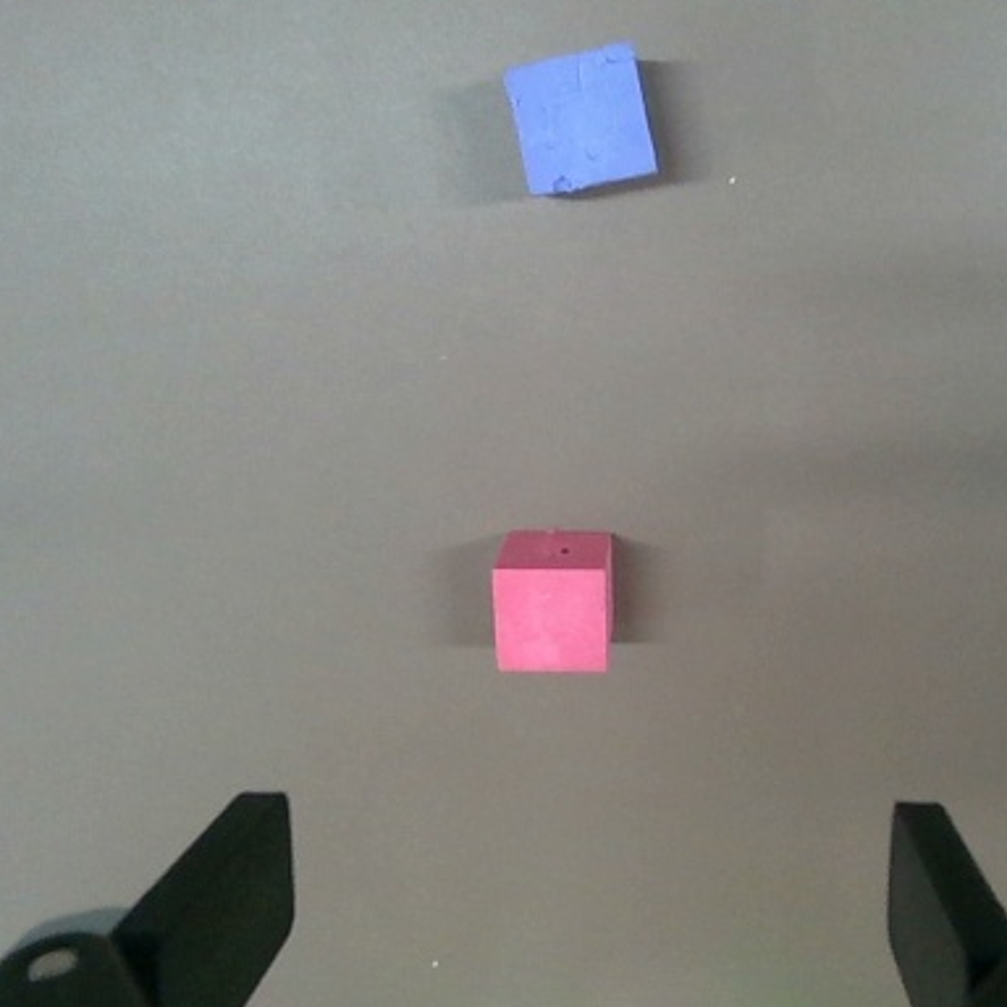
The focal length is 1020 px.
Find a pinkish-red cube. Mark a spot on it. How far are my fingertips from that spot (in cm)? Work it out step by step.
Where the fingertips would meet: at (592, 859), depth ~ 16.4 cm
Pinkish-red cube: at (552, 580), depth ~ 53.4 cm
Forward = object depth - fingertip depth = 53.4 - 16.4 = 37.0 cm
Right of the fingertips ~ -4.4 cm
Down from the fingertips ~ -0.7 cm
Straight-line distance = sqrt(forward**2 + right**2 + down**2) = sqrt(37.0**2 + (-4.4)**2 + (-0.7)**2) = 37.3 cm
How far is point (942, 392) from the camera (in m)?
0.565
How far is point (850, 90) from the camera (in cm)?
52.3
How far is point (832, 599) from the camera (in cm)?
59.9
